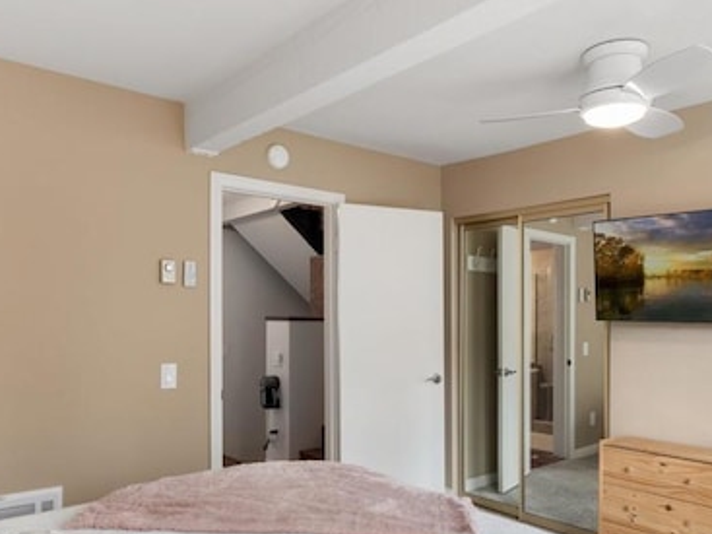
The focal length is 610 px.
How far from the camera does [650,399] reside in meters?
3.18

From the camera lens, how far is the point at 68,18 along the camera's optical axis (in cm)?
238

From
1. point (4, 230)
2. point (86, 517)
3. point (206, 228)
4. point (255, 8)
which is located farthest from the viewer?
point (206, 228)

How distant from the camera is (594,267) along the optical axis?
3412 millimetres

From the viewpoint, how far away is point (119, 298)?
2.95m

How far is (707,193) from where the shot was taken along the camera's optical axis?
3.04 meters

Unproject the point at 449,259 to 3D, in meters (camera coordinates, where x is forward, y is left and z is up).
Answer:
(4.38, -0.68, 0.05)

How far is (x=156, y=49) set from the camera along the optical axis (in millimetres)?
2622

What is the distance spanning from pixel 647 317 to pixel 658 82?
53.9 inches

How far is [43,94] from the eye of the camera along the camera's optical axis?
111 inches

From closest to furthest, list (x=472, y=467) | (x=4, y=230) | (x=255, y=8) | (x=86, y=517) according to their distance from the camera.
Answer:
(x=86, y=517)
(x=255, y=8)
(x=4, y=230)
(x=472, y=467)

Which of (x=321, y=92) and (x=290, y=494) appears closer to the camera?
(x=290, y=494)

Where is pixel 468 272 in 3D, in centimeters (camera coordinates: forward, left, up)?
(435, -81, -5)

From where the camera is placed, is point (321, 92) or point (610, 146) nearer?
point (321, 92)

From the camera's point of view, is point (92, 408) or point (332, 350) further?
point (332, 350)

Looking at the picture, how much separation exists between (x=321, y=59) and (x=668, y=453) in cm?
240

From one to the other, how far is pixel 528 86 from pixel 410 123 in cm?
78

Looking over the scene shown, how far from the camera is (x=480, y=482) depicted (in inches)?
167

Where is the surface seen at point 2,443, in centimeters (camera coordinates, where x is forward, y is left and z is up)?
(260, 151, -76)

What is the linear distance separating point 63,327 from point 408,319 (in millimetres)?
2052

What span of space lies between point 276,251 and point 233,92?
2637mm

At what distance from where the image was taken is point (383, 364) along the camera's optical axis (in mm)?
3826

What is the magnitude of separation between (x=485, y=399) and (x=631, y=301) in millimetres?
1450
